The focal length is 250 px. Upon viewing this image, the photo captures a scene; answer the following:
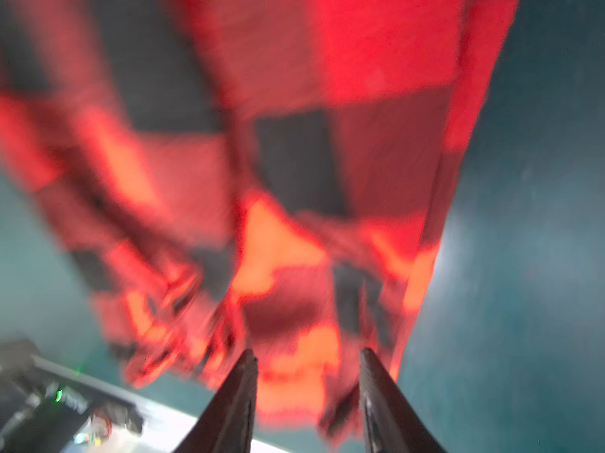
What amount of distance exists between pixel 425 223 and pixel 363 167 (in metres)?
0.037

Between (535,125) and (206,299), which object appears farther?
(206,299)

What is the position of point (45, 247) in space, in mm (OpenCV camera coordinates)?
(-217, 16, 214)

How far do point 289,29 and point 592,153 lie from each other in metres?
0.110

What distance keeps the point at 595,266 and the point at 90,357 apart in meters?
0.444

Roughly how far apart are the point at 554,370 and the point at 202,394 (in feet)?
0.944

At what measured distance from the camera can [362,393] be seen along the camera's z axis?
8.9cm

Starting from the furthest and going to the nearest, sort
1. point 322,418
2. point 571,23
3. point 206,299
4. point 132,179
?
point 322,418
point 206,299
point 132,179
point 571,23

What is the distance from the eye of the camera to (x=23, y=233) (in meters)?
0.213

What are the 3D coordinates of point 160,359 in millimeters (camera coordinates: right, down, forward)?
(-118, 103, 213)

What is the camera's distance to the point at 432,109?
0.085 meters

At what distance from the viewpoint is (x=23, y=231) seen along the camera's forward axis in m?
0.213

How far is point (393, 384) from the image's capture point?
0.074m

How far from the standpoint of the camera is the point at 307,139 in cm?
9.1

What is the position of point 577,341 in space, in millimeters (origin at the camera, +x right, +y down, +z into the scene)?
(131, 51, 123)

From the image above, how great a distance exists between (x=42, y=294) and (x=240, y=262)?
27.5 cm

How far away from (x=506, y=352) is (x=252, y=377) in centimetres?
13.6

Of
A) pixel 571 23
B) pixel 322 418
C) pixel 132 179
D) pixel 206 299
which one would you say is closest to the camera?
pixel 571 23

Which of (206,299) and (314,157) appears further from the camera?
(206,299)

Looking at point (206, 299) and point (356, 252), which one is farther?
point (206, 299)

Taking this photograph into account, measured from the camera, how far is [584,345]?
123mm

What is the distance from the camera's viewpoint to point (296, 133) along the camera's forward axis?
0.090 metres

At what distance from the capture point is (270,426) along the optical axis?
263mm
